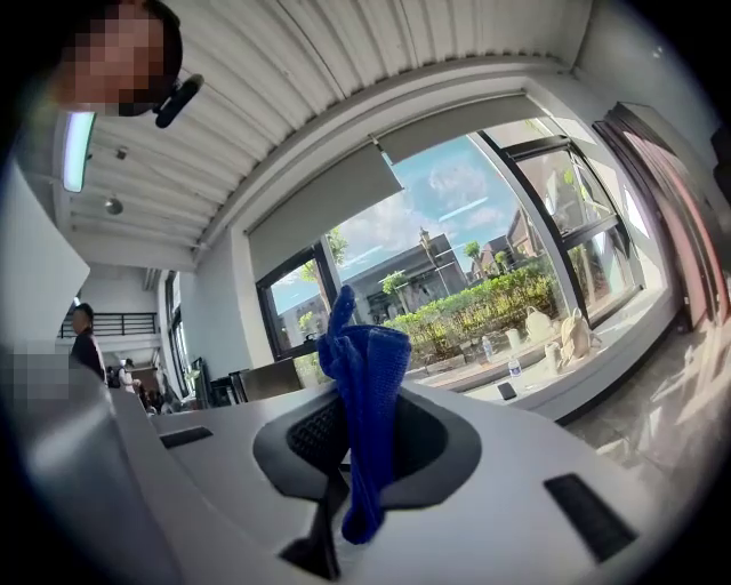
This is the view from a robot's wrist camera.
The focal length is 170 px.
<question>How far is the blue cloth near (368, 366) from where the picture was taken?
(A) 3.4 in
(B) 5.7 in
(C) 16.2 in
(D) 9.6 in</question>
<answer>A</answer>
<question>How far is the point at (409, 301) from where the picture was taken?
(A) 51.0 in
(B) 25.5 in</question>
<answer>A</answer>
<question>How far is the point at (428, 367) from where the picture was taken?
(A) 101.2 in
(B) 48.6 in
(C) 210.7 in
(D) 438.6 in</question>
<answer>B</answer>
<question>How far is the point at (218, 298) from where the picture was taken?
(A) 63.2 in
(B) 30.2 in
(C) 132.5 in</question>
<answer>A</answer>
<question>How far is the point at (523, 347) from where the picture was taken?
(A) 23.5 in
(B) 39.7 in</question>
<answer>B</answer>
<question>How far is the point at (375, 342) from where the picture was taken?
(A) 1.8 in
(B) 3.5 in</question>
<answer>B</answer>
